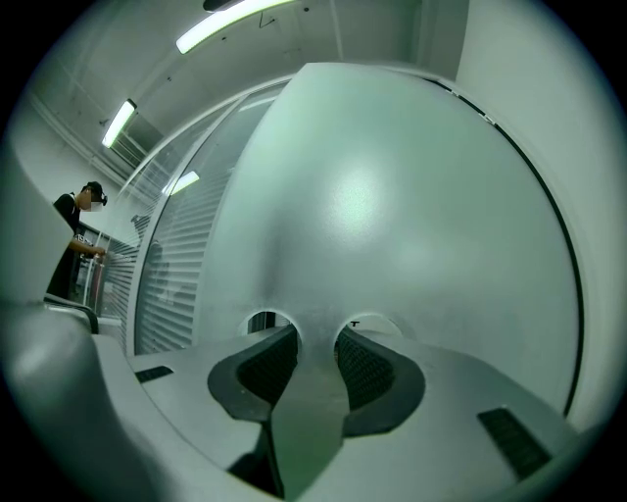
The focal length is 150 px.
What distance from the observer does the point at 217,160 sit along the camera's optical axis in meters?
0.386

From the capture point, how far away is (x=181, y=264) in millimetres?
263

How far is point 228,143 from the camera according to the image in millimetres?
416

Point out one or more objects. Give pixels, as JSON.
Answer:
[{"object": "flat grey handle", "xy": [306, 413]}, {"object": "door", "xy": [392, 217]}]

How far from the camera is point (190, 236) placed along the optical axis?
28.4 centimetres

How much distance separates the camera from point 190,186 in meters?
0.366

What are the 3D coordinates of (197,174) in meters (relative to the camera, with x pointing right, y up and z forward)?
(-0.393, 0.256, 0.386)

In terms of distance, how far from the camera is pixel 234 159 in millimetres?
359

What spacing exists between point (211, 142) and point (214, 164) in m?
0.231

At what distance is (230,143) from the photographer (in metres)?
0.412

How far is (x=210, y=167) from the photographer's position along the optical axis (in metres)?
0.380

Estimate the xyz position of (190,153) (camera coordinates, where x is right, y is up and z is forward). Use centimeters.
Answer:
(-55.3, 43.2, 47.1)
